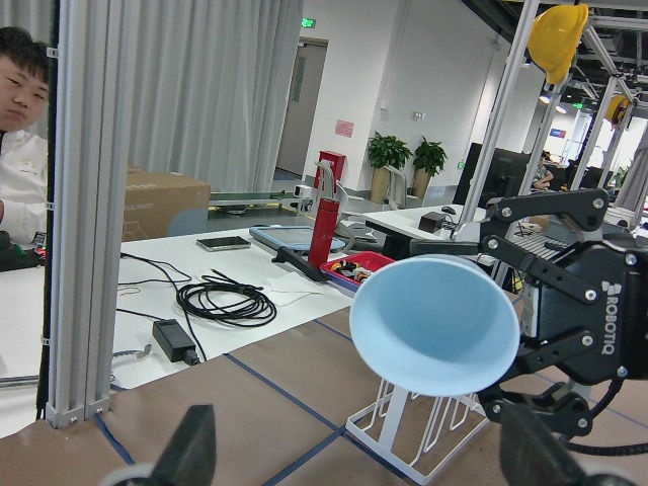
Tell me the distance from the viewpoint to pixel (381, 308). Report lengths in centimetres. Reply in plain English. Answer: The estimated depth of pixel (381, 308) from the camera is 28.3 centimeters.
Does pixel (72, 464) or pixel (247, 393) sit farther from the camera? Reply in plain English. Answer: When pixel (72, 464) and pixel (247, 393) are compared by camera distance, the farther is pixel (247, 393).
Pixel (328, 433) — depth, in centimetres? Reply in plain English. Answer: In camera coordinates, pixel (328, 433) has a depth of 64.1 centimeters.
